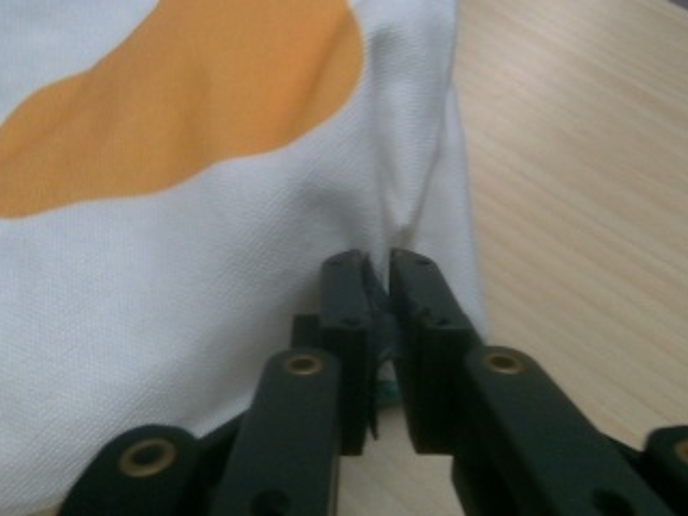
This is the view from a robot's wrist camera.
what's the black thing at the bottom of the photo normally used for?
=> it's a gripper, used for grabbing and holding things.
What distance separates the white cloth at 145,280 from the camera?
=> ~16.4 centimetres.
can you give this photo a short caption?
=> gripper pinching a white and orange cloth
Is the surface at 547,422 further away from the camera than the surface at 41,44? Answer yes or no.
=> No.
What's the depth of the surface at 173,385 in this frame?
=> ~15.2 centimetres.
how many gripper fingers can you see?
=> there are two gripper fingers.
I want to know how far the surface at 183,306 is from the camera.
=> ~15.9 centimetres.
